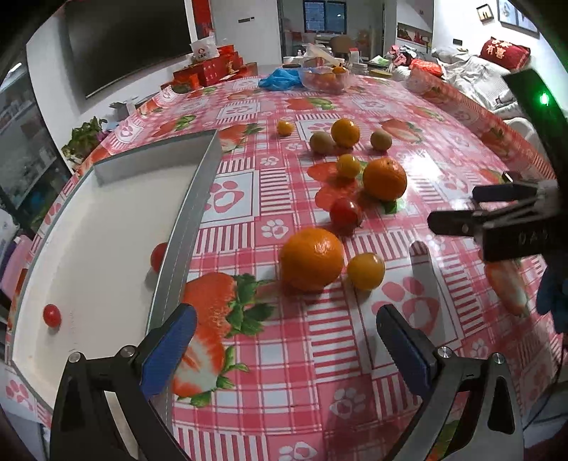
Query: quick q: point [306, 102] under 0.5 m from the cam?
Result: Yes
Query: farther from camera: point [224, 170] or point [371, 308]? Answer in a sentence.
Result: That's point [224, 170].
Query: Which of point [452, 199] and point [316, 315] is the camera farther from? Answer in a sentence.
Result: It's point [452, 199].
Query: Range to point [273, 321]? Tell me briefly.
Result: Depth: 0.122 m.
